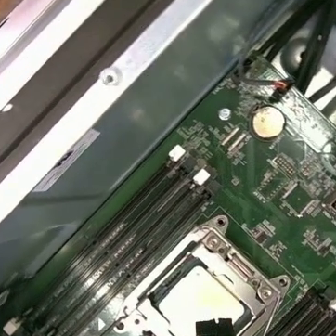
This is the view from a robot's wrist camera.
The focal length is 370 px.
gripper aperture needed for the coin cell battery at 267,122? 21 millimetres
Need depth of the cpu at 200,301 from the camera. 230 millimetres
